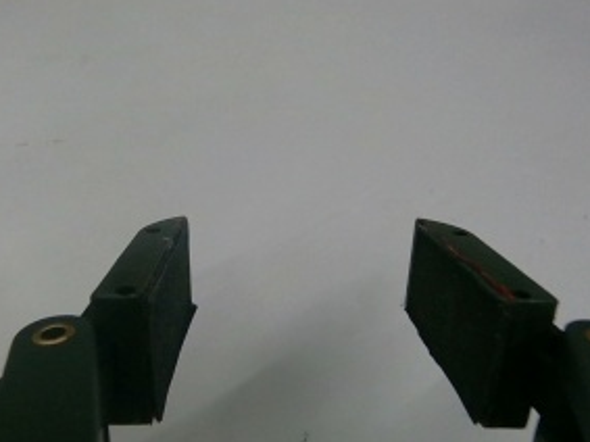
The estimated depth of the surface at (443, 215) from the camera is 173 mm.
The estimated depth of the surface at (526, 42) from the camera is 276 mm.
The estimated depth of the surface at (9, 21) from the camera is 251 mm.
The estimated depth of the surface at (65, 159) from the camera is 176 mm.
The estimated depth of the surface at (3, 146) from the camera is 178 mm.
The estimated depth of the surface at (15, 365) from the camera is 58 mm.
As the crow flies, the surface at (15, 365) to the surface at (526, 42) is 304 mm.
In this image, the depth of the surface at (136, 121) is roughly 197 mm.
